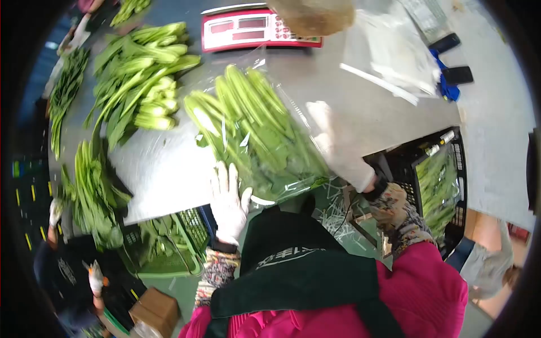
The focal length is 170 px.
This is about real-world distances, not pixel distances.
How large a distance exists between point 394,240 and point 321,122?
272 mm

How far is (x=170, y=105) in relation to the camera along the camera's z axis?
349mm

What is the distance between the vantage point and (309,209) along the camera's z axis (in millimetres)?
1207

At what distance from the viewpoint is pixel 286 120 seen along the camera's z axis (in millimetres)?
348

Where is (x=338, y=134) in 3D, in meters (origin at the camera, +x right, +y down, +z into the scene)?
(0.104, -0.062, 0.268)

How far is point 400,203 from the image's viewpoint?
0.862ft

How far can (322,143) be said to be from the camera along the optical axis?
276 mm

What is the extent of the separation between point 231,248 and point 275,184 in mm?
170

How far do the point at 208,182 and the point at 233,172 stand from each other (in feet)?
0.222

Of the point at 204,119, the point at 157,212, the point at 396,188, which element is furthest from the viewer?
the point at 157,212

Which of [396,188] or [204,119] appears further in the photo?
[204,119]

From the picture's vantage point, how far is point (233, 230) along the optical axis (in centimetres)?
35.7

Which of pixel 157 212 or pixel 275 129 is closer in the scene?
pixel 275 129

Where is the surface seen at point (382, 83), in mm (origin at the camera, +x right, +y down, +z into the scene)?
(299, -246, 372)

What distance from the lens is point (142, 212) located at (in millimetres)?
383

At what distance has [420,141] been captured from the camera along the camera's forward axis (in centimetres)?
50.3

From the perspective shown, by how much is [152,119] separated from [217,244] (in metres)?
0.347

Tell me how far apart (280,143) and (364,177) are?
0.175 metres

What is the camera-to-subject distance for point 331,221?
4.062 feet

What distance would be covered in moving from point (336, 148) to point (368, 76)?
11.03 inches

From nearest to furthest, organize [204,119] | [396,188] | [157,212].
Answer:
[396,188] → [204,119] → [157,212]

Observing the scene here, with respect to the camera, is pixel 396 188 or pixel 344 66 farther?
pixel 344 66

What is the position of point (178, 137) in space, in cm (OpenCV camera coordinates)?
(-24.3, -8.6, 37.8)
